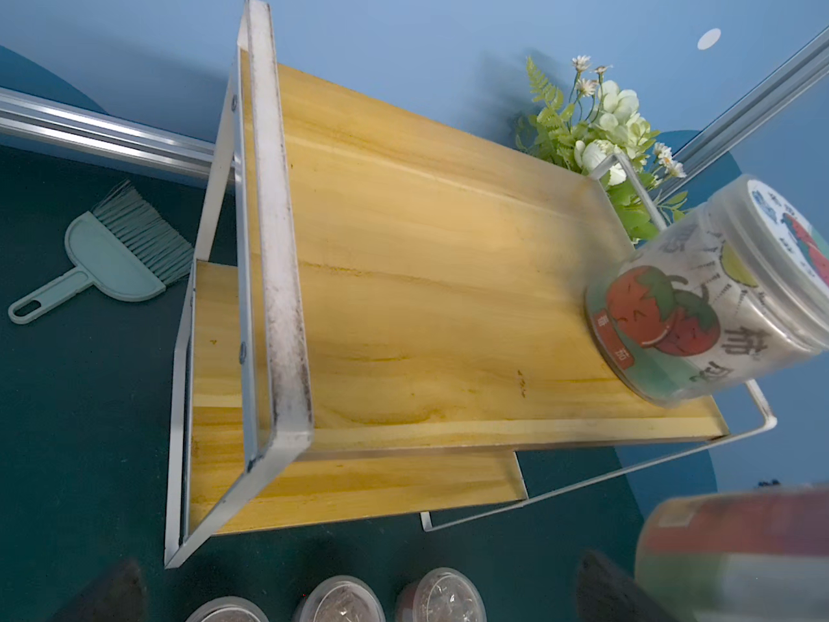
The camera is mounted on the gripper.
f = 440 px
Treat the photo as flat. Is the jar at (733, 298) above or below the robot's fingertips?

above

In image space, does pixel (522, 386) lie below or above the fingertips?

above

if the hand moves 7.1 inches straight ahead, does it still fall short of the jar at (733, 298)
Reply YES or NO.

NO

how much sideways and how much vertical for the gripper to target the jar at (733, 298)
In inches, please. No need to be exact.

7 to the right, 0 up

